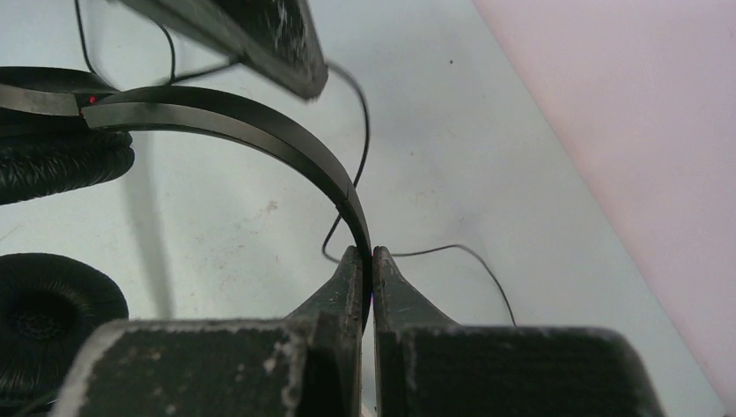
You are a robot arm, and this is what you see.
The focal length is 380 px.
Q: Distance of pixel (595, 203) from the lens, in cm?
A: Maybe 58.0cm.
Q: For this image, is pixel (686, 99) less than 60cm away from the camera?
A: yes
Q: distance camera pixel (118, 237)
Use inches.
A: Maybe 13.6in.
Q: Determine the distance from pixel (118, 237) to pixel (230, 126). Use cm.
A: 31.0cm or so.
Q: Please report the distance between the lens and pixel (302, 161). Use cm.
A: I'd estimate 11.2cm.
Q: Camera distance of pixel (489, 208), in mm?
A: It's about 504mm away.
